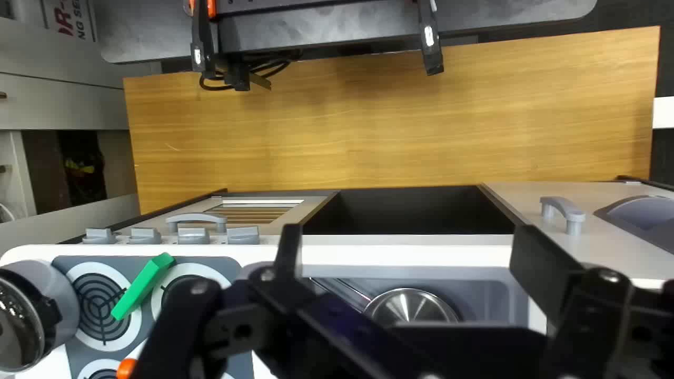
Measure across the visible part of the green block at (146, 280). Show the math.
Actual span ≈ 9.7 cm
Opposite edges: (116, 319), (168, 254)
Apparent span = sqrt((168 - 116)^2 + (319 - 254)^2) = 83 px
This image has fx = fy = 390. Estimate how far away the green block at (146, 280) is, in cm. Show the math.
Depth = focal length * actual span / apparent span = 390 * 9.7 / 83 = 45.6 cm
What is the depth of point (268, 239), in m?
0.47
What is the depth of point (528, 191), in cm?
64.1
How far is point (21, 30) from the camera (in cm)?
85.9
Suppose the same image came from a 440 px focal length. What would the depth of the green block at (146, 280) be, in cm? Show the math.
Depth = focal length * actual span / apparent span = 440 * 9.7 / 83 = 51.4 cm
